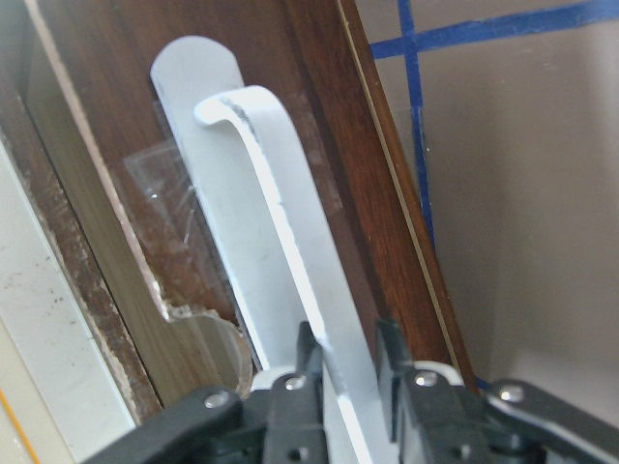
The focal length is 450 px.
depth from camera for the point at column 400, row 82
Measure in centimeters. Close to 27.1 centimeters.
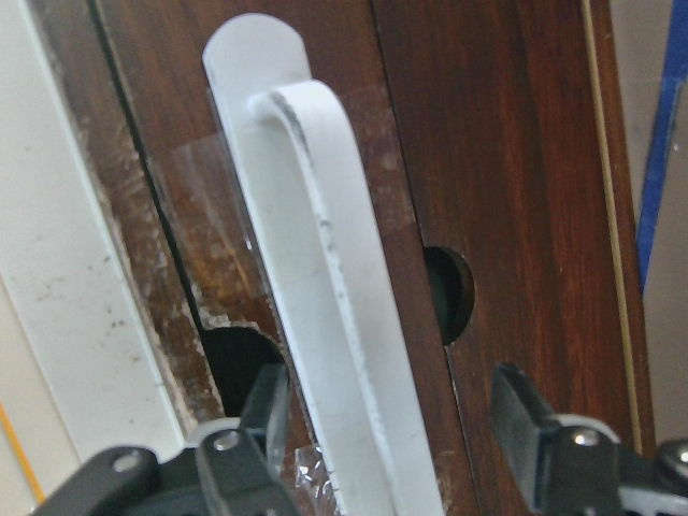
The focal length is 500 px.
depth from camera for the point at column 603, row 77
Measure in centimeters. Close to 20.6 centimeters.
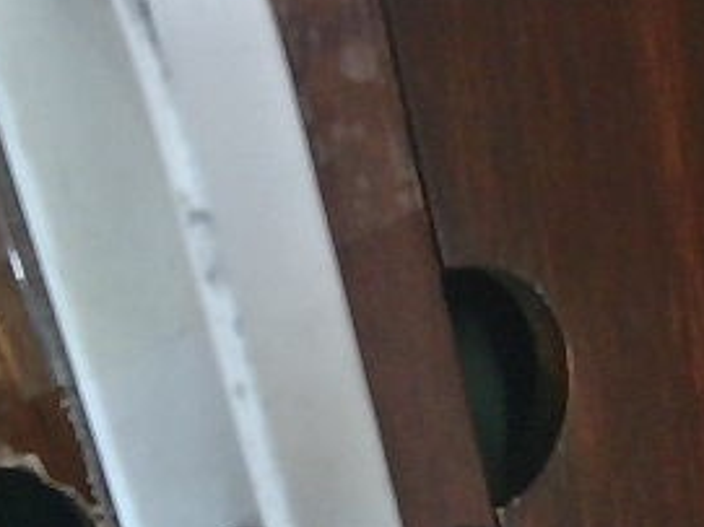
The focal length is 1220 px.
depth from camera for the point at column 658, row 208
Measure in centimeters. Close to 19.7 centimeters.
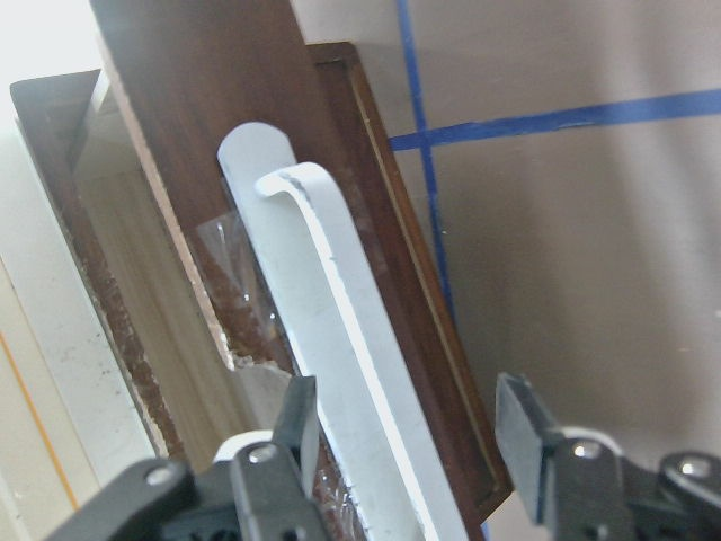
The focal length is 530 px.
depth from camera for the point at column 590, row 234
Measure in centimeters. Close to 26.8 centimeters.
